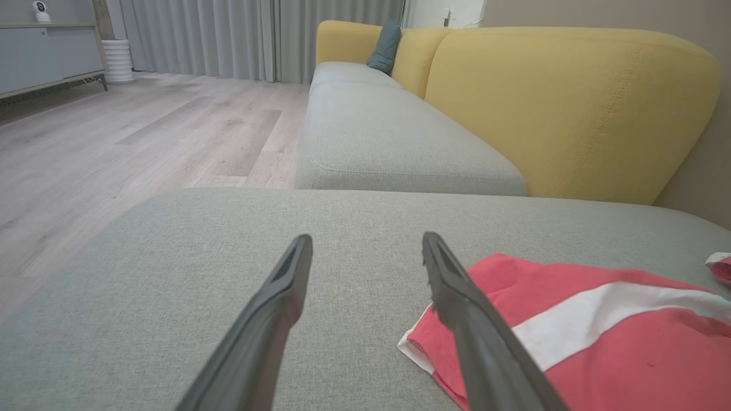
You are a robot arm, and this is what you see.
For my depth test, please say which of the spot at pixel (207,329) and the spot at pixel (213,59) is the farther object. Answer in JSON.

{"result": "spot at pixel (213,59)"}

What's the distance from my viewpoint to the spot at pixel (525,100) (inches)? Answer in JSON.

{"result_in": 30.2}

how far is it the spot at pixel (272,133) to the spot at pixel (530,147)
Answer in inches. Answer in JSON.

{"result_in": 58.8}

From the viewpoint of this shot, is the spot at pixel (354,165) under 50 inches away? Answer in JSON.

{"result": true}

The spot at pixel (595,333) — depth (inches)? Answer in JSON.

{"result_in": 7.1}

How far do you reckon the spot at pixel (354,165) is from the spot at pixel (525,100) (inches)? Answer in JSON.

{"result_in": 21.2}

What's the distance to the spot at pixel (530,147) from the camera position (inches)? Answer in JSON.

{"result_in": 29.0}

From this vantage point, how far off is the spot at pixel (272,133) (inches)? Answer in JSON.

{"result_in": 69.3}

